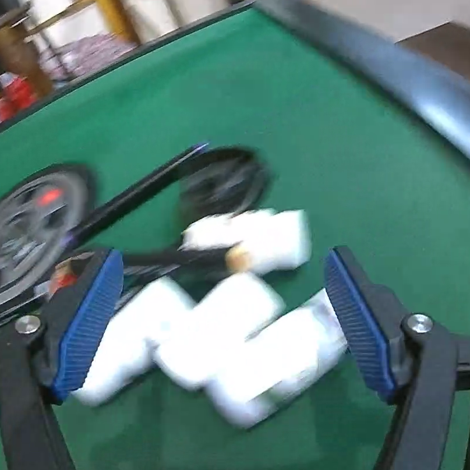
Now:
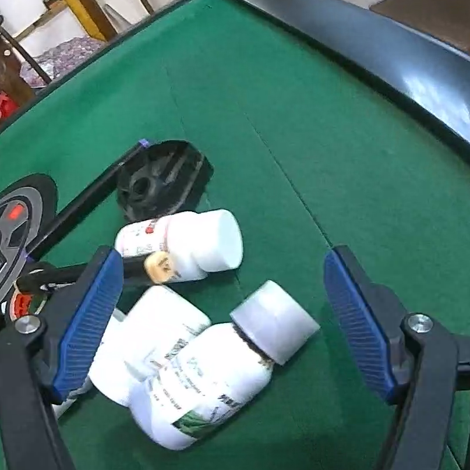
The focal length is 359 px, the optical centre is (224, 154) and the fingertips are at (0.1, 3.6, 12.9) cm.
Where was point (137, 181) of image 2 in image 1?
[203, 179]
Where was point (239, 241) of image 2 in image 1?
[303, 242]
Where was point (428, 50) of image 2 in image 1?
[458, 90]
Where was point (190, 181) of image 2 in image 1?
[254, 186]
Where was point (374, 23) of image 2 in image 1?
[410, 59]
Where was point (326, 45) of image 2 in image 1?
[368, 75]
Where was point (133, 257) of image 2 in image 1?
[207, 249]
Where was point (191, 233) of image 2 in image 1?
[266, 230]
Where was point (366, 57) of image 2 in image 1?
[402, 91]
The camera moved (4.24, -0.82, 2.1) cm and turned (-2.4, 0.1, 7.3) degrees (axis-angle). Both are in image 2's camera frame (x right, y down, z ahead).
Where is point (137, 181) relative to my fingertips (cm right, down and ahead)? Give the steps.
Match in image 1: (203, 179)
Lens distortion: small
Without the rotation = (203, 179) rotated by (2.4, -0.1, -7.3) degrees = (205, 166)
Shift in x = 205 − 137 = 68 px
Pixels from centre = 205 − 224 = -19 px
Depth = (focal length × move right − pixels from centre × move ahead) / shift = (359 × 4.24 − (-19) × 2.1) / 68 = (1522.16 − (-39.9)) / 68 = 1562.06 / 68 = 23.0 cm
Right of the camera ≈ -5.7 cm
Down from the camera ≈ 1.7 cm
Offset = (right, down, depth) − fingertips = (-5.7, 1.7, 23.0) − (0.1, 3.6, 12.9) = (-5.8, -1.9, 10.1) cm
Between the fingers? no
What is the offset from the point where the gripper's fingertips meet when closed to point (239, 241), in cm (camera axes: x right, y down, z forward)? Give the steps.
Match in image 1: (303, 242)
Lens distortion: small
Without the rotation = (303, 242) rotated by (2.4, -0.1, -7.3) degrees = (311, 216)
Shift in x = 311 − 239 = 72 px
Pixels from centre = 311 − 224 = 87 px
Depth = (focal length × move right − pixels from centre × move ahead) / shift = (359 × 4.24 − 87 × 2.1) / 72 = (1522.16 − 182.7) / 72 = 1339.46 / 72 = 18.6 cm
Right of the camera = (x − centre x) × depth / focal length = (239 − 224) × 18.6 / 359 = 0.8 cm
Down from the camera = (y − centre y) × depth / focal length = (241 − 154) × 18.6 / 359 = 4.5 cm
Offset = (right, down, depth) − fingertips = (0.8, 4.5, 18.6) − (0.1, 3.6, 12.9) = (0.7, 0.9, 5.7) cm
Between the fingers? no
